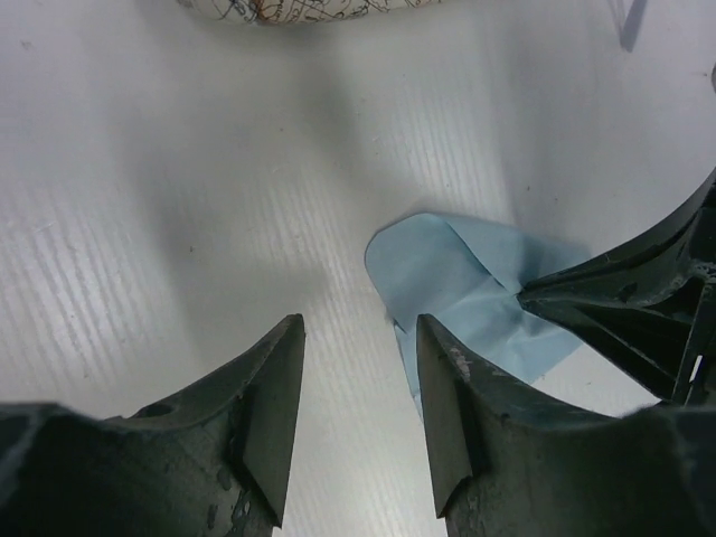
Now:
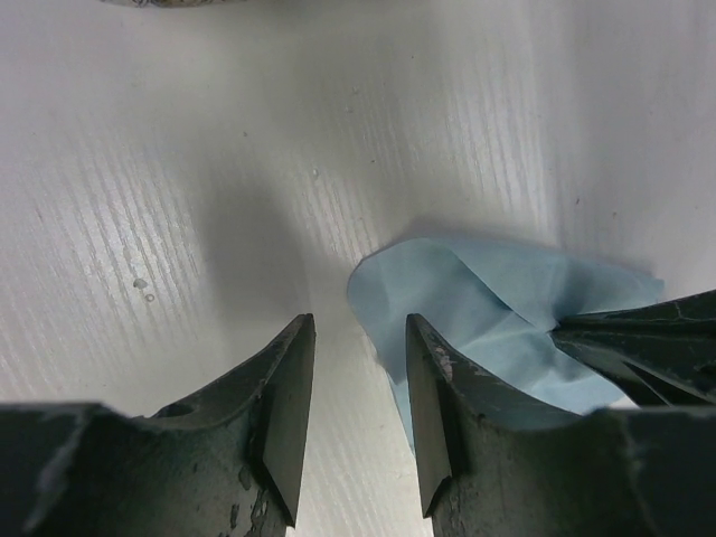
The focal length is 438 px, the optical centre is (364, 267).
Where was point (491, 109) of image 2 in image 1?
[461, 116]
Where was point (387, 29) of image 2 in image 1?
[385, 55]
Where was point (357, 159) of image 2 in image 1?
[365, 152]
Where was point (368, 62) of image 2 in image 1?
[372, 78]
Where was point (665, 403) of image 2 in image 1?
[608, 331]
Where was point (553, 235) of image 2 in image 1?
[511, 216]
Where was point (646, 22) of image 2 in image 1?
[563, 58]
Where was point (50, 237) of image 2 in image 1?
[126, 209]
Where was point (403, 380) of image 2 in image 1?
[405, 336]
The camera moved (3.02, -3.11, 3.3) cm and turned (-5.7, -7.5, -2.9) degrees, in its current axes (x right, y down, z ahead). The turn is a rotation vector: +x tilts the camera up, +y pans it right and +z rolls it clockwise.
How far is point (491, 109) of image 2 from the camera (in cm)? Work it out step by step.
In image 1: (461, 116)
Lens distortion: small
Corrected for the turn = (461, 116) rotated by (5.7, 7.5, 2.9) degrees = (538, 65)
Parallax in x = 538 - 491 = 47 px
Pixels from centre = 538 - 364 = 174 px
Depth = (focal length · move right - pixels from centre · move ahead) / parallax = (438 · 3.02 - 174 · 3.3) / 47 = (1322.76 - 574.2) / 47 = 748.56 / 47 = 15.9 cm
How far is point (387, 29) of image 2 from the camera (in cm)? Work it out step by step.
In image 1: (385, 55)
Lens distortion: small
Corrected for the turn = (385, 55) rotated by (5.7, 7.5, 2.9) degrees = (459, -3)
Parallax in x = 459 - 387 = 72 px
Pixels from centre = 459 - 364 = 95 px
Depth = (focal length · move right - pixels from centre · move ahead) / parallax = (438 · 3.02 - 95 · 3.3) / 72 = (1322.76 - 313.5) / 72 = 1009.26 / 72 = 14.0 cm
